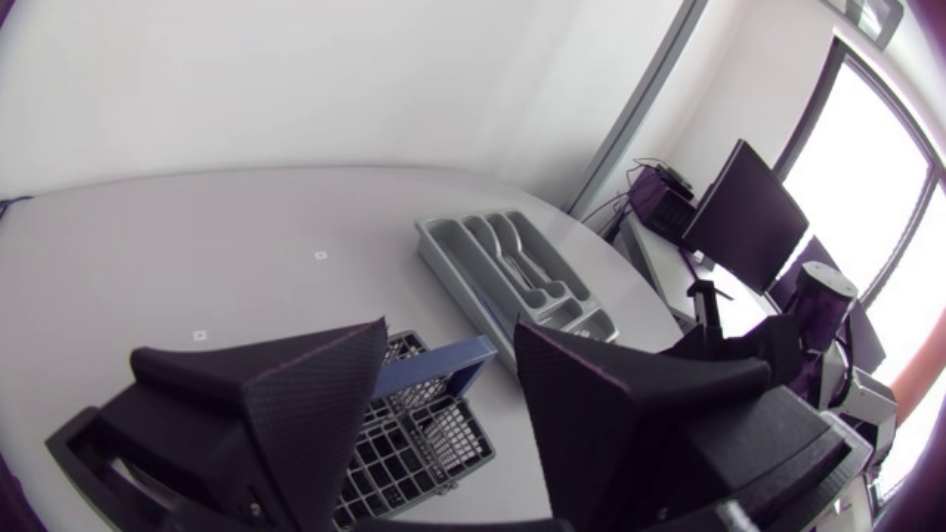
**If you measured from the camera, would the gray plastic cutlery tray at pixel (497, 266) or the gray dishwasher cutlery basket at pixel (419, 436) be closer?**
The gray dishwasher cutlery basket.

